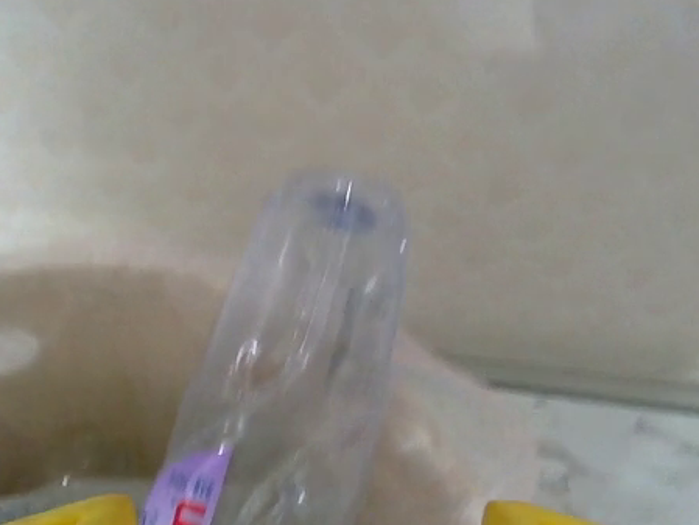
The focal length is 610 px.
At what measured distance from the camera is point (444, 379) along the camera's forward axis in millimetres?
195

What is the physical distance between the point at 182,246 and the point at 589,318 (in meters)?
0.347

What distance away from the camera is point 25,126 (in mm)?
422

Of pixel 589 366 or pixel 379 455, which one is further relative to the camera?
pixel 589 366

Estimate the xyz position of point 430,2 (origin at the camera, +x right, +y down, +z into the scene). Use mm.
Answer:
(43, -140, 340)

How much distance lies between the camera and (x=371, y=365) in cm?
19.5

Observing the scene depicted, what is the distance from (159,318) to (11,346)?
0.185 ft

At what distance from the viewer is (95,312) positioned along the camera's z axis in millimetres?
209

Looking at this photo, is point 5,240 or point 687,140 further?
point 5,240

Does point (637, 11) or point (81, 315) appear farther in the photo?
point (637, 11)

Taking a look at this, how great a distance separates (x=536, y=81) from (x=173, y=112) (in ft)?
0.749

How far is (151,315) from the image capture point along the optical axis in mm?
210

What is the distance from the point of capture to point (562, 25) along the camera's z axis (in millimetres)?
344

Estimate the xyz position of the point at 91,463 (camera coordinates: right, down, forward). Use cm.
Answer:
(-12.2, 9.5, 27.6)

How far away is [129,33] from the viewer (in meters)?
0.364

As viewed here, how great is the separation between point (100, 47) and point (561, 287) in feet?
1.245

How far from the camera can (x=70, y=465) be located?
27.1 centimetres
